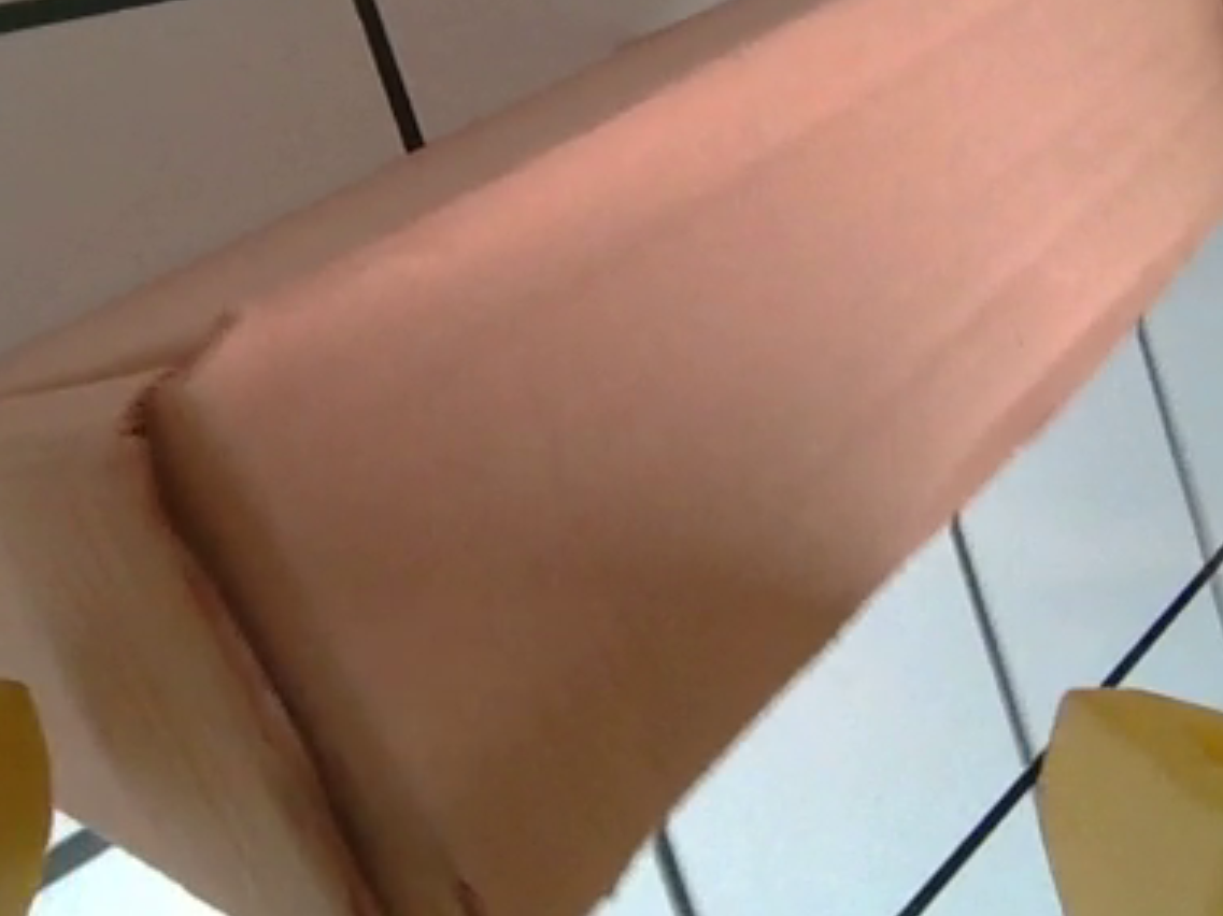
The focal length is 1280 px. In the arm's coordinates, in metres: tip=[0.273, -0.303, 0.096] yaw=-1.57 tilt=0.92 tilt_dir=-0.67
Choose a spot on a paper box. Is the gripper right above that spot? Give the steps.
Paper box: pixel (598, 375)
Where the gripper would land: (104, 669)
Offset right in the picture ≈ -0.006 m (measured parallel to the ground, though from here the point appears right of the landing spot)
Offset up in the picture ≈ 0.026 m
Picture right, in the arm's axes = (cos(yaw), sin(yaw)) = (cos(-1.57), sin(-1.57)) = (0.001, -1.000)
Picture up, in the arm's axes = (-sin(yaw), cos(yaw)) = (1.000, 0.001)
Move = offset right × picture right + offset up × picture up = -0.006 × (0.001, -1.000) + 0.026 × (1.000, 0.001) = (0.026, 0.006) m
Target = tip + move = (0.273, -0.303) + (0.026, 0.006) = (0.299, -0.297) m
Length of the move = √(0.026² + 0.006²) = 0.027 m
Lined up (within 0.02 m)? 0.027 ≥ 0.02, so no
